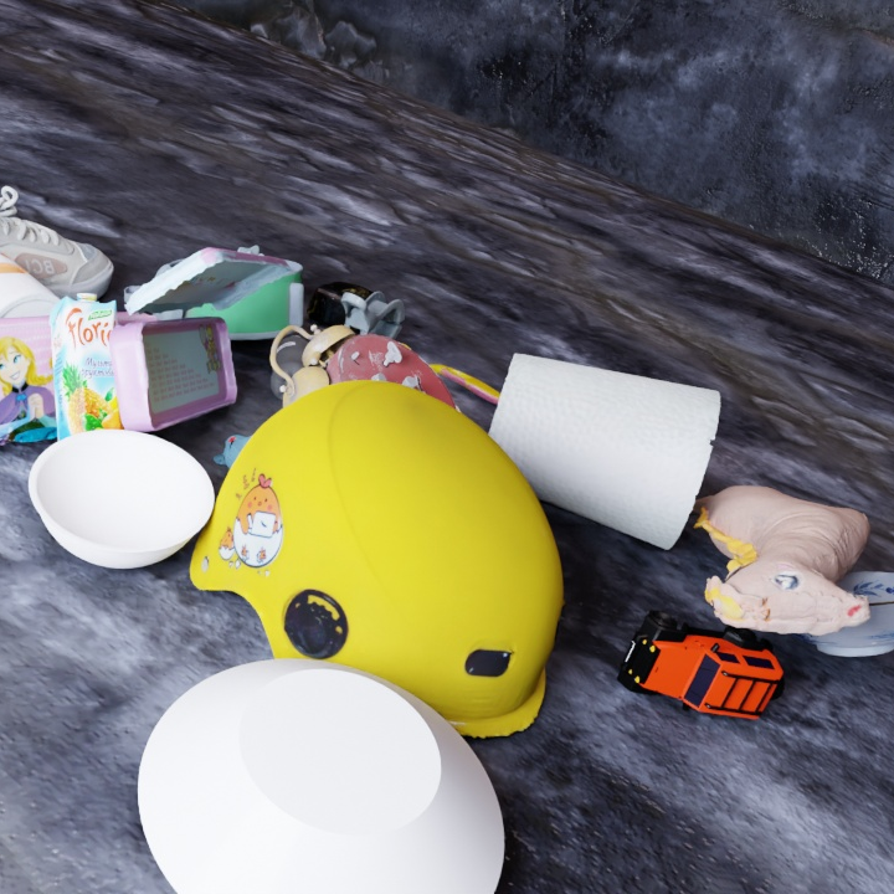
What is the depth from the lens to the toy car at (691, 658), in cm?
71.9
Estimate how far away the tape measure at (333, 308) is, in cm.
118.4
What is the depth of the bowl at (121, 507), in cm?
69.5
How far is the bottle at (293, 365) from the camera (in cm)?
100.6
